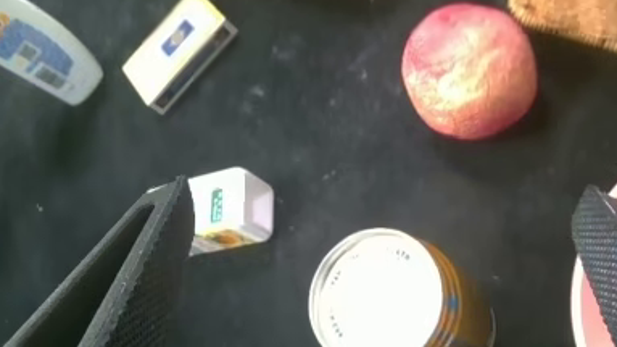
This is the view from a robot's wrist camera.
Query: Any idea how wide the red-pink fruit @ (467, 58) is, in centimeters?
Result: It's about 6.5 cm across.
